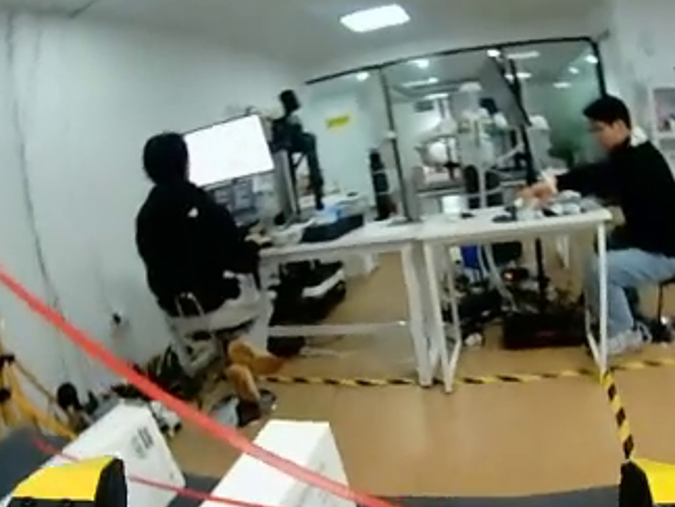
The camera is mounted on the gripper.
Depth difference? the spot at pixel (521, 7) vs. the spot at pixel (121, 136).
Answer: 1.09 m.
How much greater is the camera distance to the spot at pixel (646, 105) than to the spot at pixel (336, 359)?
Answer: 0.80 m.
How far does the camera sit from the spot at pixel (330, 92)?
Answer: 5.62 m.
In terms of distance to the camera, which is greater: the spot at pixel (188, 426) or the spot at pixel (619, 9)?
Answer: The spot at pixel (619, 9).
